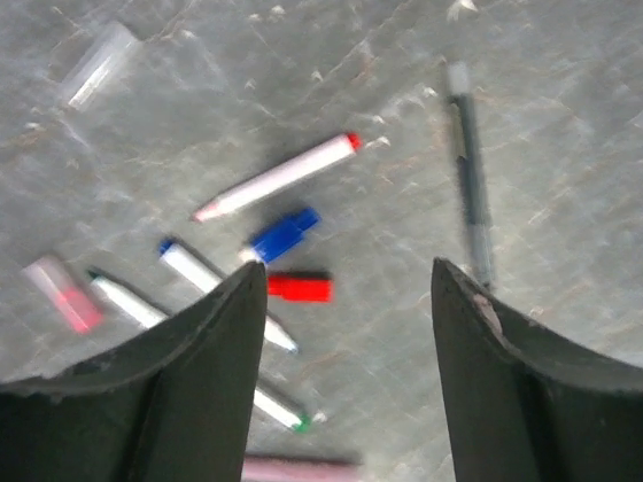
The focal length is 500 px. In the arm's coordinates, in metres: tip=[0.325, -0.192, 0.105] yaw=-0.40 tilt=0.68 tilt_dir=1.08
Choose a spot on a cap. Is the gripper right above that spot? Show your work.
Cap: at (284, 235)
Going straight down, the gripper lands at: (335, 206)
Error right in the image ~ -0.024 m
Error up in the image ~ -0.010 m
Image right, in the arm's axes = (cos(yaw), sin(yaw)) = (cos(-0.40), sin(-0.40)) = (0.921, -0.389)
Image up, in the arm's axes = (-sin(yaw), cos(yaw)) = (0.389, 0.921)
Move = error right * image right + error up * image up = -0.024 * (0.921, -0.389) + (-0.010) * (0.389, 0.921) = (-0.026, 0.000) m
Goal = tip + move = (0.325, -0.192) + (-0.026, 0.000) = (0.299, -0.192) m
Length of the move = sqrt((-0.026)**2 + 0.000**2) = 0.026 m
Lined up (within 0.02 m)? 0.026 >= 0.02, so no
